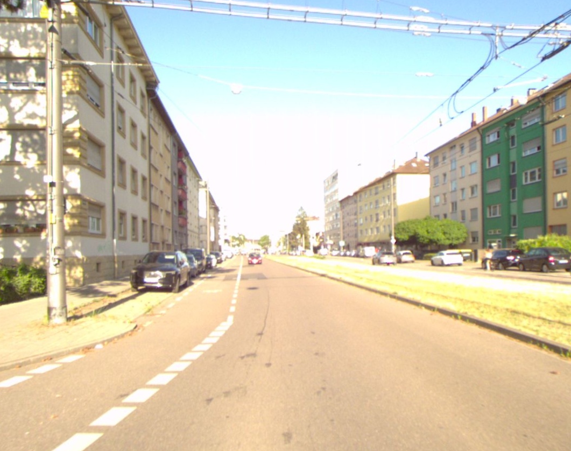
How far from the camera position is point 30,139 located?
21.8m

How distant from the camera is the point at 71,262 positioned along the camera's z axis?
21.5 m

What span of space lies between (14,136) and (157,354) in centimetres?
1758

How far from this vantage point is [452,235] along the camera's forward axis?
192 feet

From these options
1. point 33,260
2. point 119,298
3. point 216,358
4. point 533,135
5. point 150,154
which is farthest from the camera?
point 533,135

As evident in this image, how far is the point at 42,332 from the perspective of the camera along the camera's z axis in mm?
10266

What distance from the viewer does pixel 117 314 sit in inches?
555

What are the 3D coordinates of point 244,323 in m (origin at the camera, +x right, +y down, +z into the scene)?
(-1.02, 2.39, 11.73)

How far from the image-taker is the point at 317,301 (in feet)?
45.1

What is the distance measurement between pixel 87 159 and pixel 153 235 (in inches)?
639

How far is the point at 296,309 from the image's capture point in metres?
13.9

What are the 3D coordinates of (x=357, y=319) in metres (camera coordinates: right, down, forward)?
(1.48, 1.99, 10.13)

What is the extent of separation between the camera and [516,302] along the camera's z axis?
11.0 meters

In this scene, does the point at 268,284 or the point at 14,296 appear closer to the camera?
the point at 14,296

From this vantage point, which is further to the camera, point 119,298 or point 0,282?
point 119,298

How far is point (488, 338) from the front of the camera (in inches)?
309

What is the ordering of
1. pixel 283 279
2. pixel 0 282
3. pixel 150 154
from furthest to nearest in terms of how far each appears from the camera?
1. pixel 150 154
2. pixel 283 279
3. pixel 0 282

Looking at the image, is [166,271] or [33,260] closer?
[166,271]

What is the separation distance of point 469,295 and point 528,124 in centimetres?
4218

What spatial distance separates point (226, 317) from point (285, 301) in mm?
2797

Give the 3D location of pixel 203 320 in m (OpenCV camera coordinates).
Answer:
(-2.15, 2.49, 12.61)

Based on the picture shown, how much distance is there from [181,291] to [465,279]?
11.9 m

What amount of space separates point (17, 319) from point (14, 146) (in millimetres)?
12179
